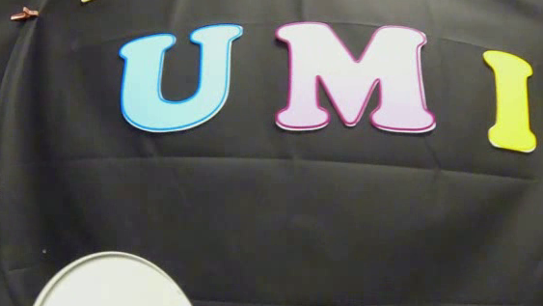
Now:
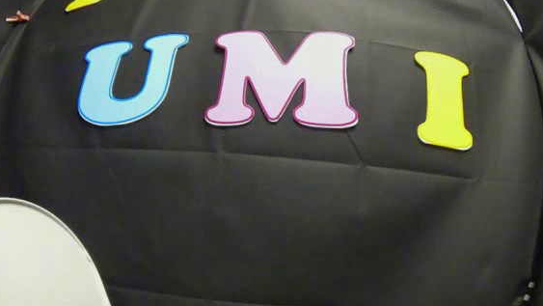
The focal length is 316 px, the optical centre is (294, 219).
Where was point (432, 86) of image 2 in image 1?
[501, 87]
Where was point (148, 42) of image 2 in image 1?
[193, 35]
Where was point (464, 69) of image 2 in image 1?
[528, 70]
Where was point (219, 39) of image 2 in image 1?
[279, 31]
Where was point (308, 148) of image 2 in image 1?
[385, 153]
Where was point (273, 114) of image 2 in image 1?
[350, 118]
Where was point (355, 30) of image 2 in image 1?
[423, 24]
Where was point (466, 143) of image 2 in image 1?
[530, 145]
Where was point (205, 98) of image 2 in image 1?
[274, 100]
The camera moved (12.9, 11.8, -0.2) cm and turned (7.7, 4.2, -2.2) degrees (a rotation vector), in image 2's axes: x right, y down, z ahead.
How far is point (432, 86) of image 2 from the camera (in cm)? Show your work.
Same point in image 1: (501, 87)
Lens distortion: too large to triangulate
Estimated depth ≈ 69.6 cm
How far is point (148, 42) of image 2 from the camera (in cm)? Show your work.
Same point in image 1: (193, 35)
Lens distortion: too large to triangulate
Estimated depth ≈ 69.2 cm
